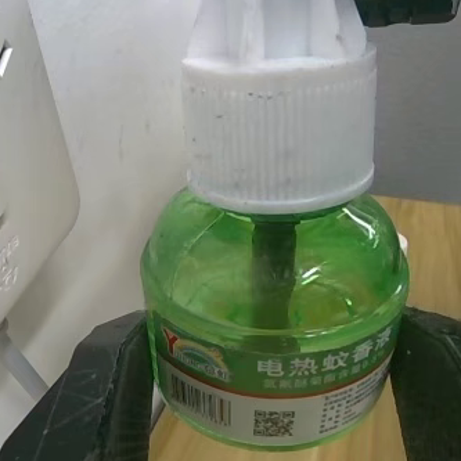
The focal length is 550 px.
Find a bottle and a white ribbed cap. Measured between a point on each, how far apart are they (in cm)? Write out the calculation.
Bottle: at (274, 269), depth ≈ 7.7 cm
White ribbed cap: at (281, 57), depth ≈ 6.6 cm
Offset in the image plane ≈ 2.5 cm
Depth offset = 7.7 - 6.6 = 1.1 cm
Straight-line distance = sqrt(offset in the image plane^2 + depth offset^2) = sqrt(2.5^2 + 1.1^2) = 2.7 cm
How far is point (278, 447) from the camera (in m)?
0.086
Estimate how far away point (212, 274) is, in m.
0.080
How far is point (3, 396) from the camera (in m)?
0.200
